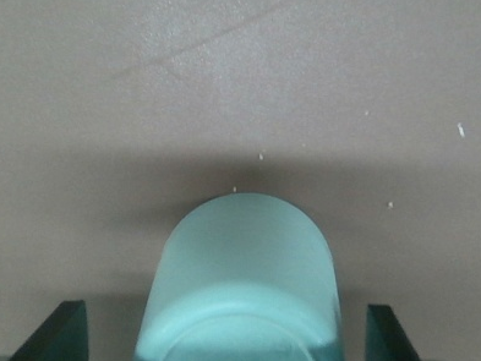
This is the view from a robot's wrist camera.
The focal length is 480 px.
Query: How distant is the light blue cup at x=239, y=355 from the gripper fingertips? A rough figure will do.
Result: approx. 0.05 meters
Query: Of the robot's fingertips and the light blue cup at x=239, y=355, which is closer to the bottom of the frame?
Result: the light blue cup at x=239, y=355
